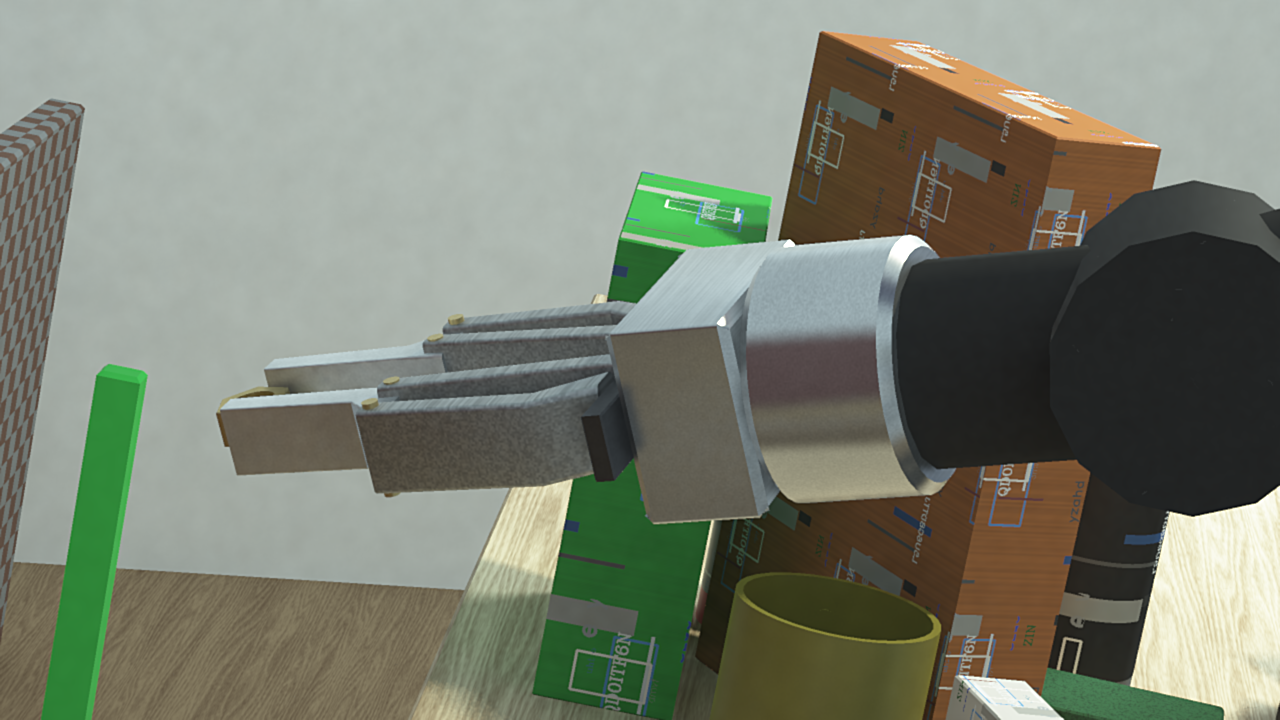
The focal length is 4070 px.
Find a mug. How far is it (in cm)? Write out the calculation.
Location: (819, 663)
Endpoints: (724, 646), (937, 646)
Span in pixels = 937 − 724 = 213 px
True span ≈ 8.4 cm
Depth = focal length × true span ÷ span in pixels = 4070 × 8.4 ÷ 213 = 160.5 cm
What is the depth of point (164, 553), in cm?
489.6
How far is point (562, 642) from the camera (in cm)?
171.6
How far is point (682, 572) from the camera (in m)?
1.707
